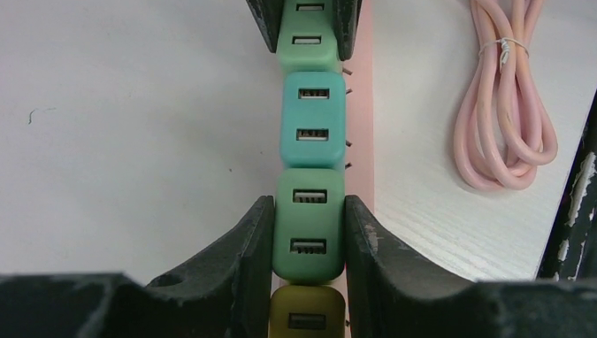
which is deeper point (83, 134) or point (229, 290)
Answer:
point (83, 134)
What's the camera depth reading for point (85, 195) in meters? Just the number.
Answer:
0.226
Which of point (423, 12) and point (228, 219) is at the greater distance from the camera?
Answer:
point (423, 12)
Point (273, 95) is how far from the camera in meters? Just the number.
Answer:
0.238
